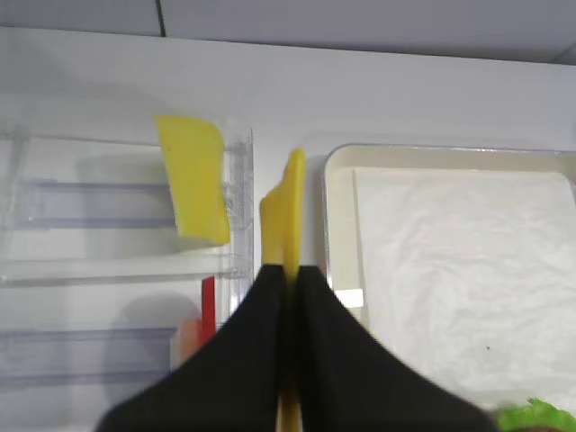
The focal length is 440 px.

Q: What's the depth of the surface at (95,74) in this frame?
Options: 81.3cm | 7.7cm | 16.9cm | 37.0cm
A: 37.0cm
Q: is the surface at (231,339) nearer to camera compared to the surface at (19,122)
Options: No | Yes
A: Yes
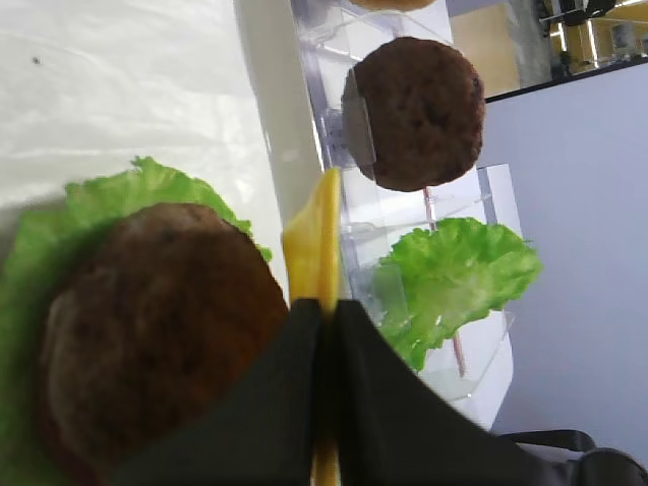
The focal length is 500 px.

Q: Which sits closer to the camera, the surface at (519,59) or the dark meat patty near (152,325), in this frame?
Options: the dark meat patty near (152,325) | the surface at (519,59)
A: the dark meat patty near (152,325)
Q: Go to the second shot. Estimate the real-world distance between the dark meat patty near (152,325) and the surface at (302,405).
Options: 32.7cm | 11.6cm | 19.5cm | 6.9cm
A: 6.9cm
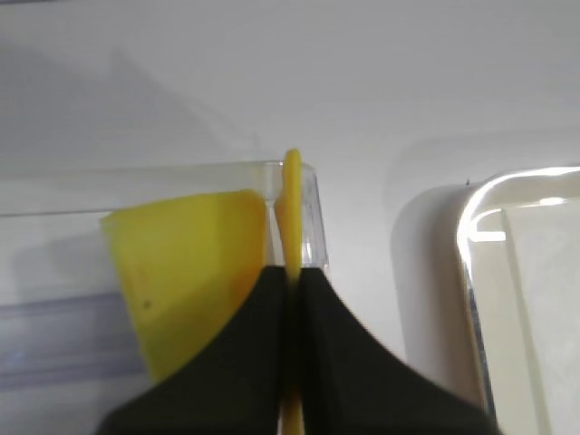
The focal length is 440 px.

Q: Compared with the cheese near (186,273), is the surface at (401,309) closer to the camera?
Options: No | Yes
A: No
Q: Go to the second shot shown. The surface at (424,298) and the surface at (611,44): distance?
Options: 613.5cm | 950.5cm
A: 613.5cm
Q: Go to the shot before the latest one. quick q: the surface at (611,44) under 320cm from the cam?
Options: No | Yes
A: No
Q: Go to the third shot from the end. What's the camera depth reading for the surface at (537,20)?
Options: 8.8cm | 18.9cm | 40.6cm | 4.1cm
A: 40.6cm
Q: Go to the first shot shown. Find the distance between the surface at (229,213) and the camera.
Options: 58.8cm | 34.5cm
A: 34.5cm
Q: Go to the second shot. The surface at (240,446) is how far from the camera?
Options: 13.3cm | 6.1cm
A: 6.1cm
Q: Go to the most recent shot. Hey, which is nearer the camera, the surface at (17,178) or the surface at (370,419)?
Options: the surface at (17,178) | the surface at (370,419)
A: the surface at (370,419)
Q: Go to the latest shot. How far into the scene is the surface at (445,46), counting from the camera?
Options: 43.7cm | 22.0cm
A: 22.0cm
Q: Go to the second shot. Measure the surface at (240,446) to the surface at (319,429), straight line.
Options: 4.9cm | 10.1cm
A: 4.9cm
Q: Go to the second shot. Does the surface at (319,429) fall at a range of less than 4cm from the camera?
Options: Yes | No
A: No
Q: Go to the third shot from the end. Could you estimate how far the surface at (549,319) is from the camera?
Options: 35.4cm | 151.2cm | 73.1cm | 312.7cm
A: 35.4cm
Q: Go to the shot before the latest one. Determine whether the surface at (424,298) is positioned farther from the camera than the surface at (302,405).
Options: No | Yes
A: Yes
